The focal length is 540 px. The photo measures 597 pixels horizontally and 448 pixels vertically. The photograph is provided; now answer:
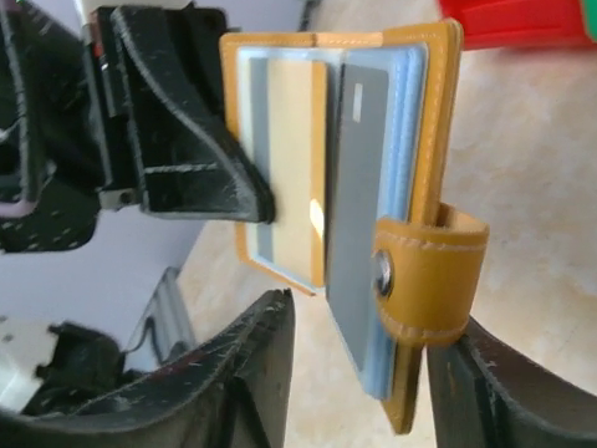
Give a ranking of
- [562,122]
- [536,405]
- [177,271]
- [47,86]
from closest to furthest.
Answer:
[536,405] < [562,122] < [47,86] < [177,271]

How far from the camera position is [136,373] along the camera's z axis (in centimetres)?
56.3

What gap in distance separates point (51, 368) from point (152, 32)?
0.35 meters

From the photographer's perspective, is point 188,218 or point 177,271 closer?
point 188,218

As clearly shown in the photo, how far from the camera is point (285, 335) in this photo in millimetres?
122

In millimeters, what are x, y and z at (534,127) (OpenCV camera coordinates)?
(139, -57, 302)

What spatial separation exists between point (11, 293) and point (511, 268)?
0.73 m

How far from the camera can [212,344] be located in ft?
0.34

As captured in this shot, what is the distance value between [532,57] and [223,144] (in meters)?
0.21

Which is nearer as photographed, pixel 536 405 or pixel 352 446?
pixel 536 405

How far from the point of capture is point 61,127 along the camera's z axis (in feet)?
1.10

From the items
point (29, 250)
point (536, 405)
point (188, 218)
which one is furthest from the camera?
point (29, 250)

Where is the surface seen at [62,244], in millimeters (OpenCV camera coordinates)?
(-156, 14, 383)

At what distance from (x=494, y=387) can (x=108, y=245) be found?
801 mm

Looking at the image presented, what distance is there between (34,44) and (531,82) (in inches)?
11.32

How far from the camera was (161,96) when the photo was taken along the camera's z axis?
0.821 feet

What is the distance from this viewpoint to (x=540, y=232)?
269 mm

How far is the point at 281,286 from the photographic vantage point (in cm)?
51.1

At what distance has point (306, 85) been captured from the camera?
0.20m

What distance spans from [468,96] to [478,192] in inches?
3.32

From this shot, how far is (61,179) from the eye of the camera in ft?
1.15

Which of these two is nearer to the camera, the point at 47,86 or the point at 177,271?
the point at 47,86

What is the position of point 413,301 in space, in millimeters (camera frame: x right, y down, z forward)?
(22, 15, 101)
